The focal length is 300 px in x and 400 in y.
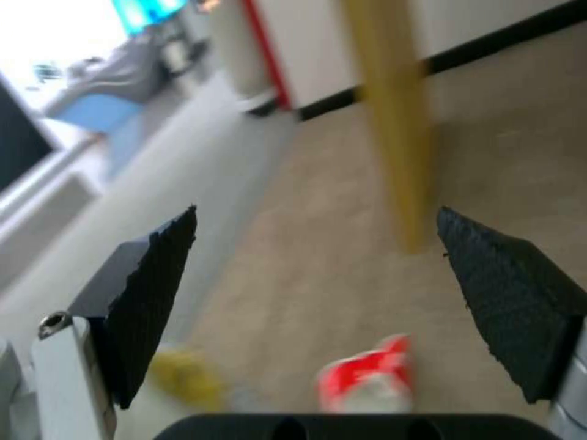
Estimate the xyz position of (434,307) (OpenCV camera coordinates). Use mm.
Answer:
(228, 109, 486)

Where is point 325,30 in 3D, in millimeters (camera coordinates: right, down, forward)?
(115, -540, 1136)

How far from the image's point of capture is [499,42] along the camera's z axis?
2.908ft

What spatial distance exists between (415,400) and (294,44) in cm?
110.5

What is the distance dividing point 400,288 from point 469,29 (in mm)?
739

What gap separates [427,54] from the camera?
1003 mm

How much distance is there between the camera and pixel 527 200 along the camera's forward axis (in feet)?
1.704

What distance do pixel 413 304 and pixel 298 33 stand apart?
3.199 feet

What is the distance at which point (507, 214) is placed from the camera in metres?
0.522

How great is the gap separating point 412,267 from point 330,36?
2.747ft

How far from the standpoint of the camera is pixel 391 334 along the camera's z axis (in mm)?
494

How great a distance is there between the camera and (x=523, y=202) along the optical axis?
1.712 ft

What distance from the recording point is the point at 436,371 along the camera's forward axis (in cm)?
42.8

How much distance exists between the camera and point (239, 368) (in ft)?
1.972

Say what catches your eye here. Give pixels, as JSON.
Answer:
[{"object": "red-and-white wrapper", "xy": [365, 381]}]
